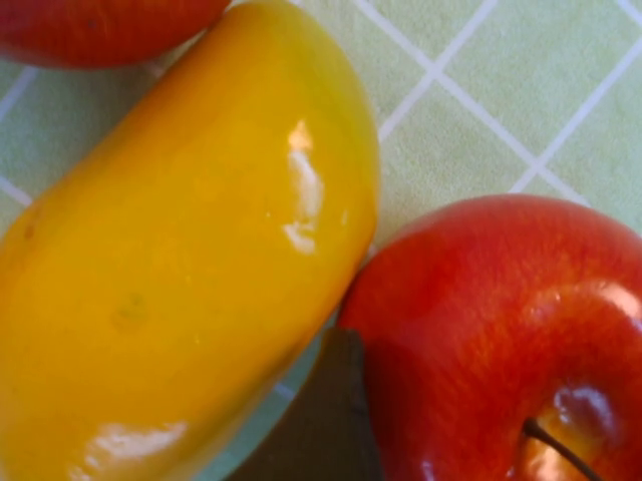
Going straight from the yellow mango at (x=182, y=260) to point (x=636, y=117) covers 0.129 m.
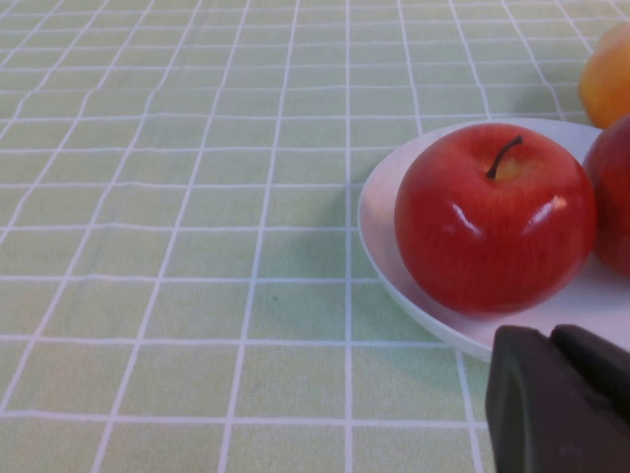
Going straight from point (x=427, y=429) to the apple at (x=492, y=218) covers 0.086 m.
